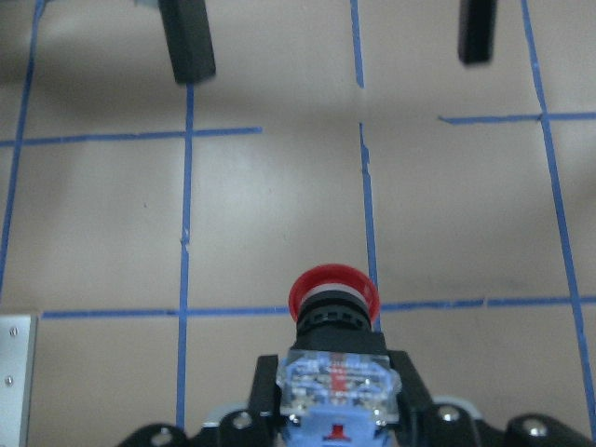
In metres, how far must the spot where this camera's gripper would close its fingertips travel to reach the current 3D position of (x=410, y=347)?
0.386

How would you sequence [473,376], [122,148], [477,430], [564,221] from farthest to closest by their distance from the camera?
[122,148] > [564,221] > [473,376] > [477,430]

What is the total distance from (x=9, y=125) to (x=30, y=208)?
136mm

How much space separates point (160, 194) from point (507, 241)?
454mm

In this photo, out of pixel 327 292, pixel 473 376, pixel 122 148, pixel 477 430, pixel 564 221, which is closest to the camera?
pixel 477 430

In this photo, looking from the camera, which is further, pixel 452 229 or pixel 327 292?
pixel 452 229

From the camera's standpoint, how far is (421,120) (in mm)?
580

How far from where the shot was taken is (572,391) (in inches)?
19.39

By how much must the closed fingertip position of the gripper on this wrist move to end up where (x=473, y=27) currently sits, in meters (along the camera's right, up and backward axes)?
(0.111, 0.199, -0.148)

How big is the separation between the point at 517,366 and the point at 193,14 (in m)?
0.502

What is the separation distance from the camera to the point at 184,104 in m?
0.610

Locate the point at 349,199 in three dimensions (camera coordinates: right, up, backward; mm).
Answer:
(60, 27, -562)

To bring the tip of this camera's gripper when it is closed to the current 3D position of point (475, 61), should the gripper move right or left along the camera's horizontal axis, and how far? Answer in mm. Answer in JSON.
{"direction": "right", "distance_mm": 120}

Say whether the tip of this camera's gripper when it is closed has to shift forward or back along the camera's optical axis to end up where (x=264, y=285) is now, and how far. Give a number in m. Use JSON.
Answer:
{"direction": "forward", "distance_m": 0.385}

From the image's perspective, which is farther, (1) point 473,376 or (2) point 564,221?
(2) point 564,221

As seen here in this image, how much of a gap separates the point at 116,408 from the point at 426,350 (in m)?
0.382

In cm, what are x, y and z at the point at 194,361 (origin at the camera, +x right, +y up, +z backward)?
(-13.4, -17.4, -52.9)

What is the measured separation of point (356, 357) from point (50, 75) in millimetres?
684

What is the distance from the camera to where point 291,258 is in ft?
1.804

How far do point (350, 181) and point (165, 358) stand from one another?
324 mm

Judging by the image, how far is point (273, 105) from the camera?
23.63 inches

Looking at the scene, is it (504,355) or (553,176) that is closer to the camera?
(504,355)

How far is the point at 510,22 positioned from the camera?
1.987 ft

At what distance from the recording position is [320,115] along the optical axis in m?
0.592

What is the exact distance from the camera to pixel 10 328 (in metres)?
0.543

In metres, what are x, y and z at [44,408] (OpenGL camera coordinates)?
(-0.320, -0.232, -0.528)

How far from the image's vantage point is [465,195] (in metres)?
0.553
